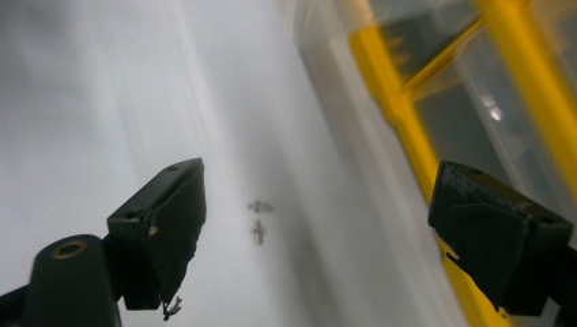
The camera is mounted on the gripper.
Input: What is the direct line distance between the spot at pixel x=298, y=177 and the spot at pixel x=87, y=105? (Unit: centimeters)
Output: approximately 16.5 cm
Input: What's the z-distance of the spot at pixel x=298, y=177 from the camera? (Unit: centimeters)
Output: approximately 22.6 cm
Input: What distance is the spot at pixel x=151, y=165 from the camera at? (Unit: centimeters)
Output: approximately 21.5 cm
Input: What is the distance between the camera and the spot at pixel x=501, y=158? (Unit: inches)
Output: approximately 5.9 in
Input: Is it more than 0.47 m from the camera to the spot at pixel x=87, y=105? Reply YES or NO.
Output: NO
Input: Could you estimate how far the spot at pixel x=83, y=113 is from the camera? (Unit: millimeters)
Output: approximately 216 mm
